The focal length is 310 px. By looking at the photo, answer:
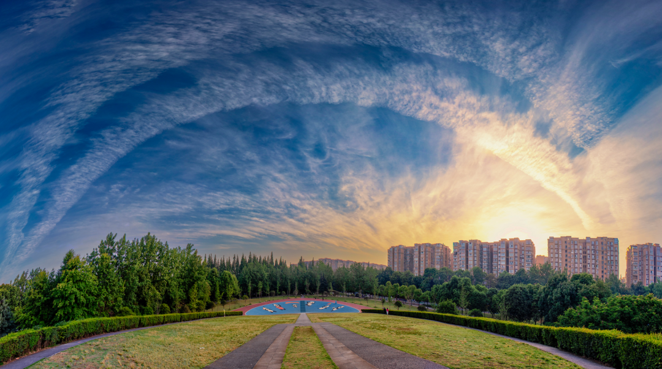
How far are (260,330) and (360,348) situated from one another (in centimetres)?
1424

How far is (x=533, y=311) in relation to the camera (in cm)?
5056

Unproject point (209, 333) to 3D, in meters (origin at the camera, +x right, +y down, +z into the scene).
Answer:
(-11.00, 13.49, 28.08)

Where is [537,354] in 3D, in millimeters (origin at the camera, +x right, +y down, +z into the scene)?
(11194, 9231, 16859)

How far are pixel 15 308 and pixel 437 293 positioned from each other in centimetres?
6937

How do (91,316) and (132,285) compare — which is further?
(132,285)

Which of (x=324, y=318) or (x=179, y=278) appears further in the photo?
(x=179, y=278)

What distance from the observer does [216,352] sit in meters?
19.5

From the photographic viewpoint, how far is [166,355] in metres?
18.6

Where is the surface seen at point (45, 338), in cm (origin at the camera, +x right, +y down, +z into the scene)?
(-1838, 989, 2002)

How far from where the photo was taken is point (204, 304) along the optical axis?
179 feet

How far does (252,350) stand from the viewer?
20.1m

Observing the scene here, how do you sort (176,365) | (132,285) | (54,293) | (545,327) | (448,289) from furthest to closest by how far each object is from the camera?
(448,289) > (132,285) > (54,293) > (545,327) > (176,365)

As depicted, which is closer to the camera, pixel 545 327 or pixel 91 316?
pixel 545 327

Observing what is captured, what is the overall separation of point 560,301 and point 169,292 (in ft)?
185

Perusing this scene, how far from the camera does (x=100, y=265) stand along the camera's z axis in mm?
37406

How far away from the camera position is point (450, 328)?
30000 mm

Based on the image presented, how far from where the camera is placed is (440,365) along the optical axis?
1440cm

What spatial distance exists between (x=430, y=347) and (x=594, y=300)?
22.1 metres

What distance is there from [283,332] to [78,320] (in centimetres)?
1640

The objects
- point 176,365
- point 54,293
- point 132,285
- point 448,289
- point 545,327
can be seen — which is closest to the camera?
point 176,365

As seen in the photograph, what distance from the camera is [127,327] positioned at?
3094 cm

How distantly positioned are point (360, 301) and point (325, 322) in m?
45.5
